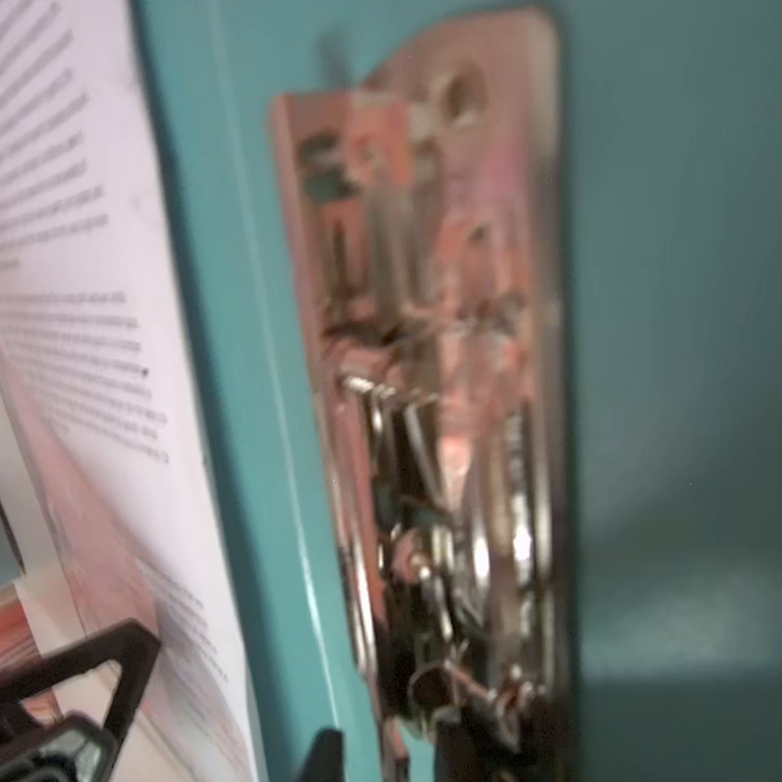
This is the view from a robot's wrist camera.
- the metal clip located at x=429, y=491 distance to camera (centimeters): 8
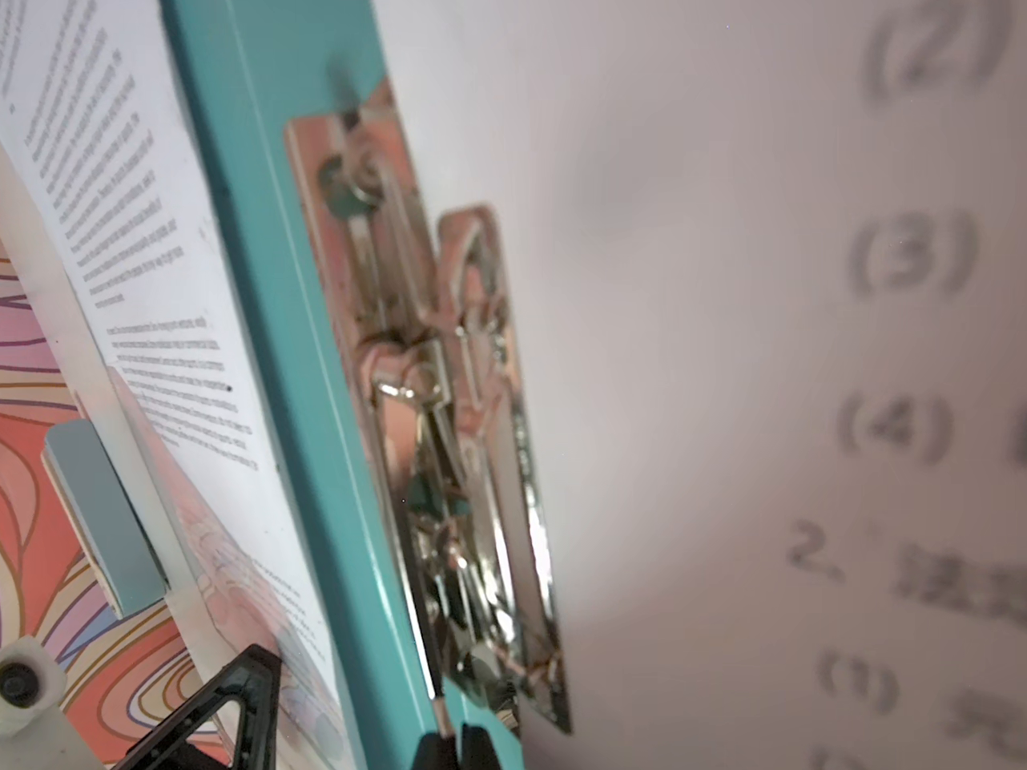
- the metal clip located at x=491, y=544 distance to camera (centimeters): 8
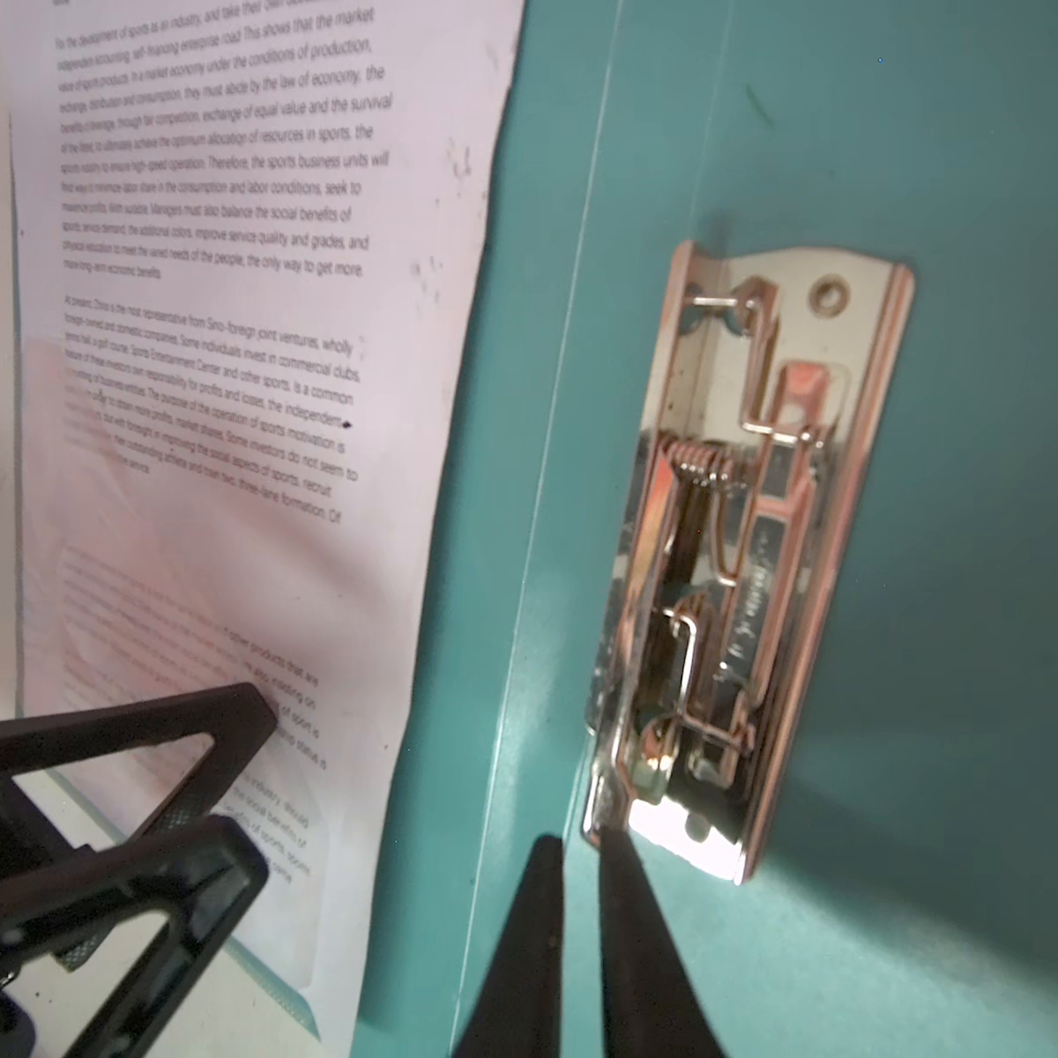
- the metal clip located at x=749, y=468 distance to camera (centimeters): 10
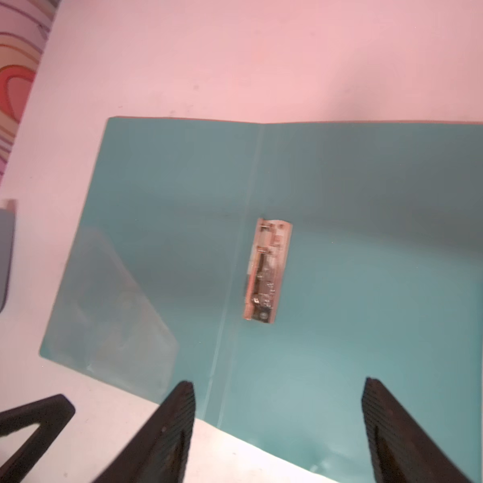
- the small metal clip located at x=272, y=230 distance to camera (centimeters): 29
